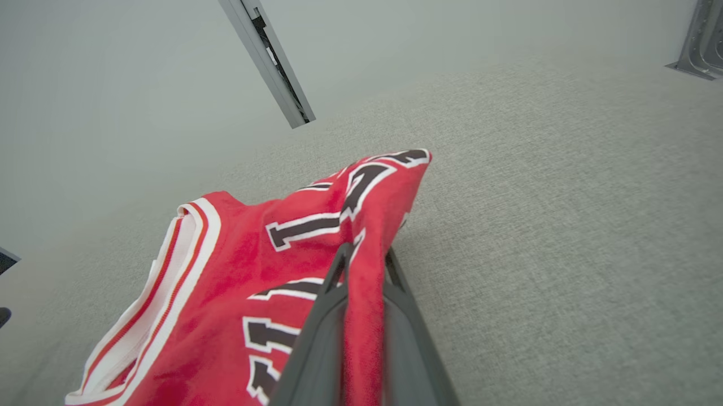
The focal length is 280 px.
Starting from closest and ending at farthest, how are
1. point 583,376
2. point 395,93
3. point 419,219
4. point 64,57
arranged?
1. point 583,376
2. point 419,219
3. point 395,93
4. point 64,57

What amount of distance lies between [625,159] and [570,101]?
3.24 inches

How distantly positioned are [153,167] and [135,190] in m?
0.094

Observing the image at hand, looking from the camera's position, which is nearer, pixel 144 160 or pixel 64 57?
pixel 64 57

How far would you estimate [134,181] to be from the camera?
681 millimetres

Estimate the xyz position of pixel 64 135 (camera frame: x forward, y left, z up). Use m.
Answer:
(0.587, 0.650, 0.147)

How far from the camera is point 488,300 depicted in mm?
132

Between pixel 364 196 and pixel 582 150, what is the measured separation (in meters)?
0.170

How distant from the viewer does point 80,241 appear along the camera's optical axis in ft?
1.101

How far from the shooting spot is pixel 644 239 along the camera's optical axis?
0.419 feet

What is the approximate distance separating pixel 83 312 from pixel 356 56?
58.3 centimetres

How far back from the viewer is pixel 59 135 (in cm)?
58.6

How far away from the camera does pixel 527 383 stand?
0.348 feet

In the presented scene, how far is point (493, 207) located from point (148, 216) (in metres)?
0.344

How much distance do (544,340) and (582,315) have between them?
20 mm

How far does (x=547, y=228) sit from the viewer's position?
0.484 feet

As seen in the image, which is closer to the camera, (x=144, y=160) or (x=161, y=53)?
(x=161, y=53)

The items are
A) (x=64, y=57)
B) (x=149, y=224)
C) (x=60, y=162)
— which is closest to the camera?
(x=149, y=224)

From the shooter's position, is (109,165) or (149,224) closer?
(149,224)

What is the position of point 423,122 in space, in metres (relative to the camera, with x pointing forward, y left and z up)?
(0.267, -0.061, 0.076)

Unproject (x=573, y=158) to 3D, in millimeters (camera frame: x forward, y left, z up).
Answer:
(176, -137, 28)

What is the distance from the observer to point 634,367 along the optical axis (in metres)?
0.098

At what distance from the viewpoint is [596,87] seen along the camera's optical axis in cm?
22.6
